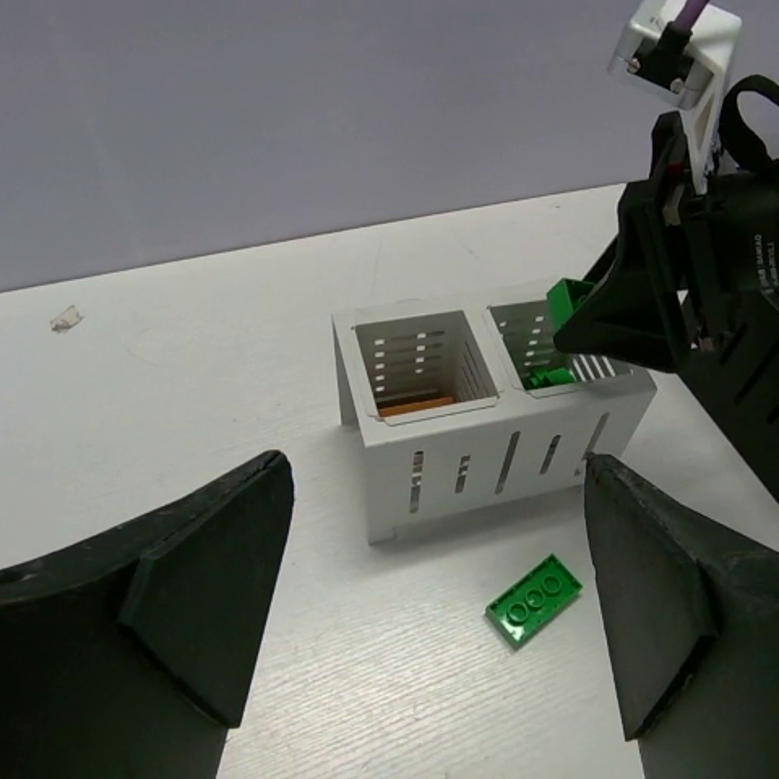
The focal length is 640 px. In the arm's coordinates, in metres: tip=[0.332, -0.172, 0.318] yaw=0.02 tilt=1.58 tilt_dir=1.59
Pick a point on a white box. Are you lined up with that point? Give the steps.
White box: pixel (512, 442)
Where the gripper would land if lowered vertically: (391, 742)
Offset right in the picture ≈ 0.061 m
Offset up in the picture ≈ 0.151 m
Picture right, in the arm's axes = (cos(yaw), sin(yaw)) = (cos(0.02), sin(0.02)) = (1.000, 0.020)
Picture up, in the arm's axes = (-sin(yaw), cos(yaw)) = (-0.020, 1.000)
Move = offset right · picture right + offset up · picture up = 0.061 · (1.000, 0.020) + 0.151 · (-0.020, 1.000) = (0.058, 0.152) m
Goal = tip + move = (0.332, -0.172) + (0.058, 0.152) = (0.390, -0.020) m
Distance to move = √(0.058² + 0.152²) = 0.163 m
Lined up (within 0.02 m)? 0.163 ≥ 0.02, so no
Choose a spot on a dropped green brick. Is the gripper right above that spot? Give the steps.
Dropped green brick: pixel (547, 588)
Where the gripper would land if lowered vertically: (391, 742)
Offset right in the picture ≈ 0.102 m
Offset up in the picture ≈ 0.098 m
Picture right, in the arm's axes = (cos(yaw), sin(yaw)) = (cos(0.02), sin(0.02)) = (1.000, 0.020)
Picture up, in the arm's axes = (-sin(yaw), cos(yaw)) = (-0.020, 1.000)
Move = offset right · picture right + offset up · picture up = 0.102 · (1.000, 0.020) + 0.098 · (-0.020, 1.000) = (0.100, 0.100) m
Goal = tip + move = (0.332, -0.172) + (0.100, 0.100) = (0.432, -0.072) m
Distance to move = √(0.100² + 0.100²) = 0.141 m
Lined up (within 0.02 m)? 0.141 ≥ 0.02, so no
